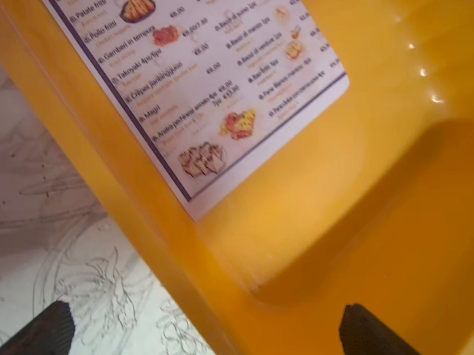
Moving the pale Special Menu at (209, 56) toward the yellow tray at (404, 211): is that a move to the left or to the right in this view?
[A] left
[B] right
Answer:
B
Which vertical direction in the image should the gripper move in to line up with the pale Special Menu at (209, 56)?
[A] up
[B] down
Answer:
A
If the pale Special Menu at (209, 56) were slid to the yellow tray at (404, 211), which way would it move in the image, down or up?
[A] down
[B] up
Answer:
A
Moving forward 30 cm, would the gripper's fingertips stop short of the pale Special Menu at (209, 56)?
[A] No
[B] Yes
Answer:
A
